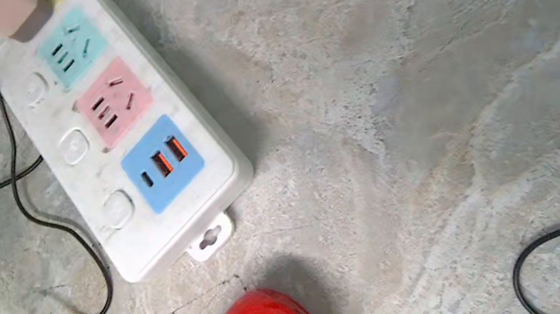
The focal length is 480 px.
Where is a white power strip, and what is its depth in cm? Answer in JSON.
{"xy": [148, 166], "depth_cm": 23.7}
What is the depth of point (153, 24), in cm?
28.6
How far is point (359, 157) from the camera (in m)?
0.237
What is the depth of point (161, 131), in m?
0.239
